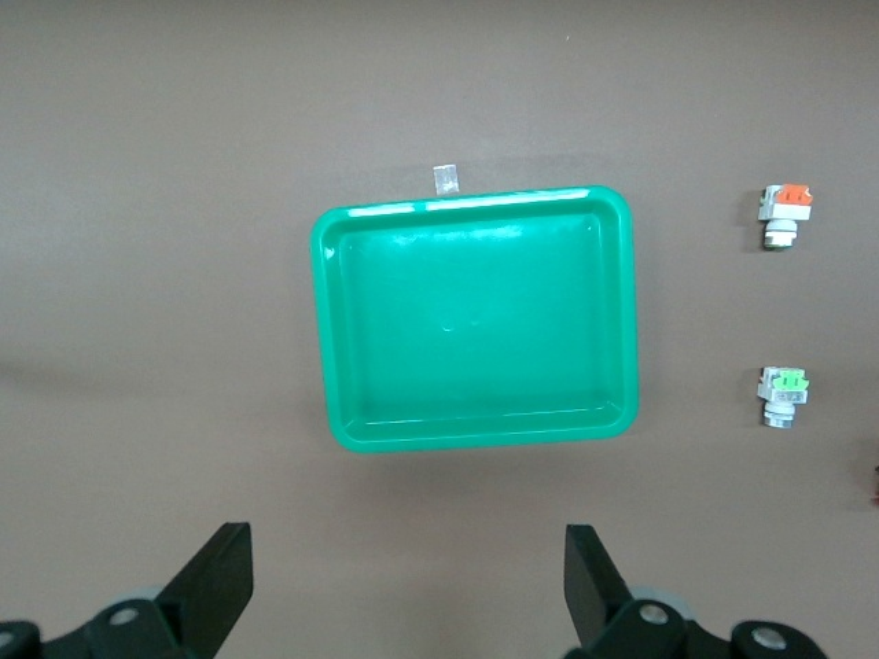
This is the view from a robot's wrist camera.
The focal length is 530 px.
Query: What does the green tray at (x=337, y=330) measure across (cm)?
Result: 32.8
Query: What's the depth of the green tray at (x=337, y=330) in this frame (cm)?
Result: 56.6
